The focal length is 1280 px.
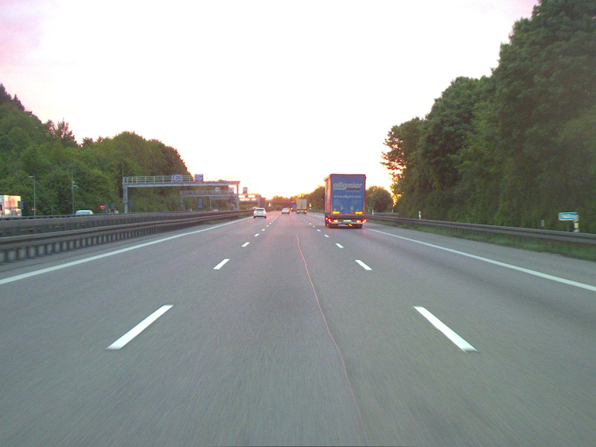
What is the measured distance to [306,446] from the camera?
832 centimetres

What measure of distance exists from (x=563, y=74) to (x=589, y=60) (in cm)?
180

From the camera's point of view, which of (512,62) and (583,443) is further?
(512,62)

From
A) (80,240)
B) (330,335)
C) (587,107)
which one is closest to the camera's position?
(330,335)

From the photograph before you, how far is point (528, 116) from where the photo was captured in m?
63.8

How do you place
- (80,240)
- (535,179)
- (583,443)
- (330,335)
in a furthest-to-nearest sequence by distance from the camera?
(535,179)
(80,240)
(330,335)
(583,443)

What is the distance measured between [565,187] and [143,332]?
48.5 meters

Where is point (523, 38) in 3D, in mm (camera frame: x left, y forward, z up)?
(-12534, 70716, 10169)

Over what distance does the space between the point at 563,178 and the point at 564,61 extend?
18.5ft

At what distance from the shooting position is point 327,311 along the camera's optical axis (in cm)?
1863

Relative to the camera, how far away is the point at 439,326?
16674mm

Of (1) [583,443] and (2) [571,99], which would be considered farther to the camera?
(2) [571,99]

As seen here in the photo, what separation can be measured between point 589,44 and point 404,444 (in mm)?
54505

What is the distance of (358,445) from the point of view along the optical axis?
8.40 meters

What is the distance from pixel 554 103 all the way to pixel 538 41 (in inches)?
131

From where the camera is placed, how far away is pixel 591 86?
197ft

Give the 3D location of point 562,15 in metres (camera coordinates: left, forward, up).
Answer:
(-12.99, 62.65, 10.14)

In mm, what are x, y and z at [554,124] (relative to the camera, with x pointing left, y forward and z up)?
(-12436, 61788, 4779)

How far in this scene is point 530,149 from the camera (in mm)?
66127

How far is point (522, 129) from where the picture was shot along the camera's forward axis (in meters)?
66.9

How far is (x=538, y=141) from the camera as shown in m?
64.4

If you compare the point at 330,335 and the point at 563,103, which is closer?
the point at 330,335

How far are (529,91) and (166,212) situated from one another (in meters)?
20.6
